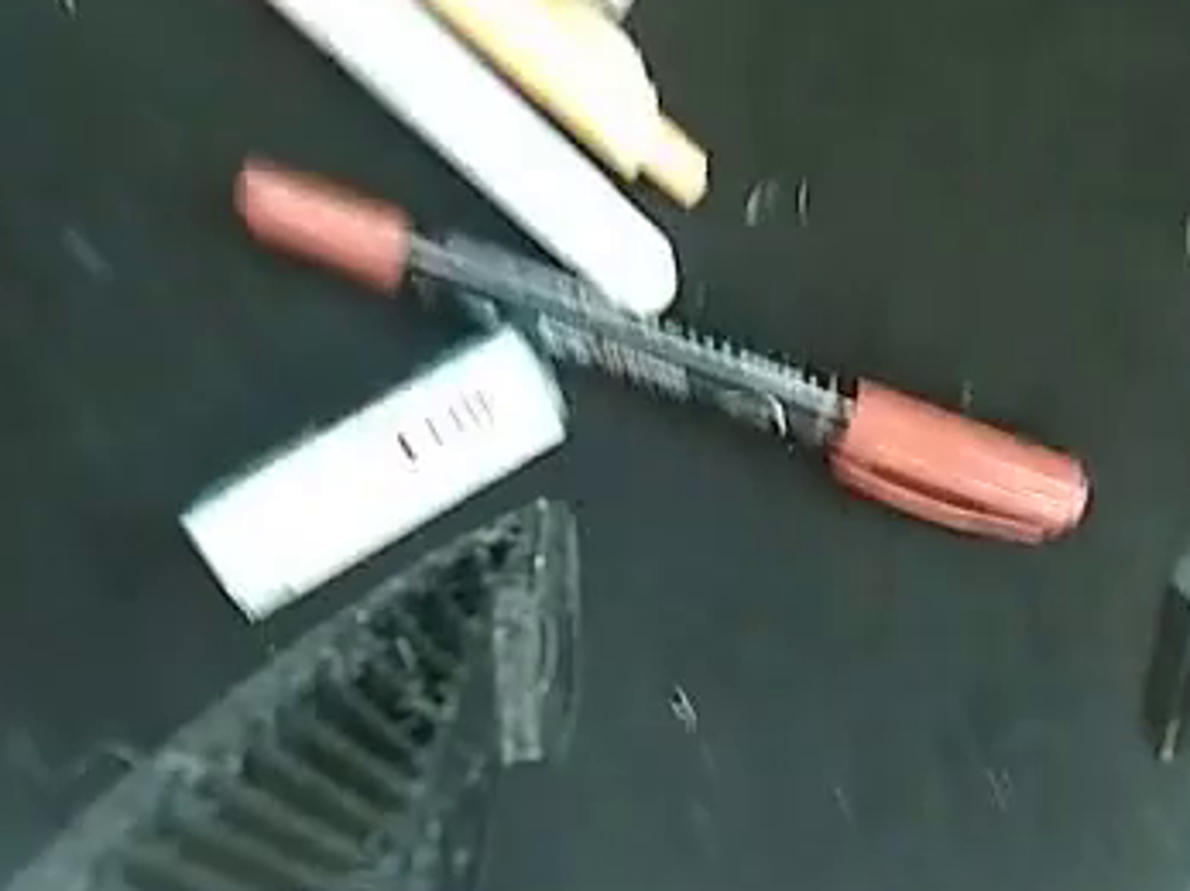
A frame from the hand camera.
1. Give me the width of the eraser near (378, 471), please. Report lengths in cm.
2.1 centimetres
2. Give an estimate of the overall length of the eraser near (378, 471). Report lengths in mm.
Maybe 63 millimetres.
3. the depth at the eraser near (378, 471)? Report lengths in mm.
Roughly 249 millimetres.
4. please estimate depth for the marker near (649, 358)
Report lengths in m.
The depth is 0.261 metres.
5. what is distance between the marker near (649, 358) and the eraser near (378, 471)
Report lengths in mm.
Just about 49 millimetres.
